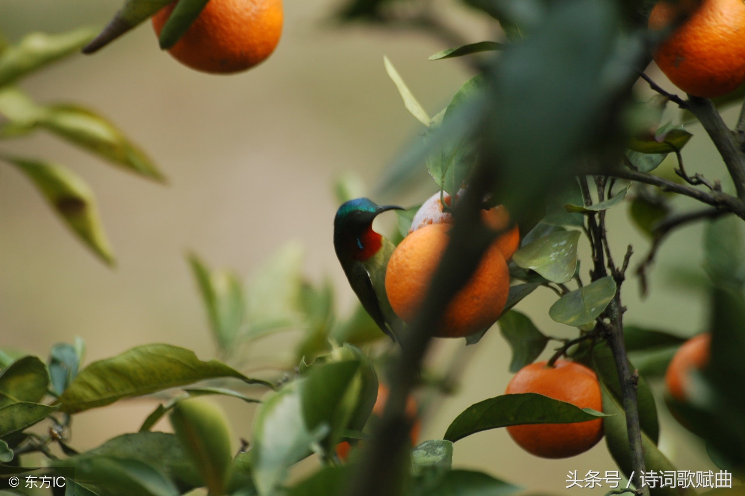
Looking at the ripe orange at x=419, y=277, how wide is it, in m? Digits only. 0.05
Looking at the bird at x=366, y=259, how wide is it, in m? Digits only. 0.03
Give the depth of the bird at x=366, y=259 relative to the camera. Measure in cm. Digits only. 56
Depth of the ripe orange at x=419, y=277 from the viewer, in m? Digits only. 0.39
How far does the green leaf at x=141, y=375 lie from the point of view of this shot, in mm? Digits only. 433
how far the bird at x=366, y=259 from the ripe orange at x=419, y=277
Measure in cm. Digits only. 16
